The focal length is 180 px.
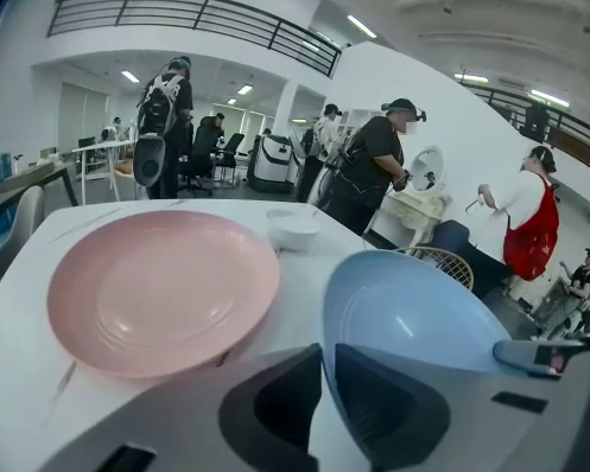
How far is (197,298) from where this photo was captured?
0.590 feet

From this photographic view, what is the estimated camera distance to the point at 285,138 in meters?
3.208

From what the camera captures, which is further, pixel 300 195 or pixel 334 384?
pixel 300 195

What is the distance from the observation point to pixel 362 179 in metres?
1.173

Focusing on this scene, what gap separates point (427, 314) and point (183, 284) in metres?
0.265

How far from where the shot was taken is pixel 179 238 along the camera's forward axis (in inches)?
10.03

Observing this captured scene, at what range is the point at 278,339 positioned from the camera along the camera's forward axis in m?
0.157

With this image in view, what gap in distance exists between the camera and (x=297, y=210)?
0.527 meters

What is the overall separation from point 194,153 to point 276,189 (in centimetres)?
161.1

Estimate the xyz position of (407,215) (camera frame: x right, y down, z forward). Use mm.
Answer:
(1266, -265, 1794)

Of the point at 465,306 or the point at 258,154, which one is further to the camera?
the point at 258,154

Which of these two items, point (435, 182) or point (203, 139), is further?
point (203, 139)

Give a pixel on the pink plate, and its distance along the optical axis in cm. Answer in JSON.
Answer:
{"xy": [170, 289], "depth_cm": 18.1}

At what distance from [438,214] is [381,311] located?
7.387 feet

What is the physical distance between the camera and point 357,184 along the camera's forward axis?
47.00 inches

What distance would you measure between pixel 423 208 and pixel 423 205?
3.29 inches

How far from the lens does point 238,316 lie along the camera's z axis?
14.5 cm

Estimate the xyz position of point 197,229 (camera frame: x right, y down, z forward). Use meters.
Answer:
(-0.152, -0.012, 0.271)
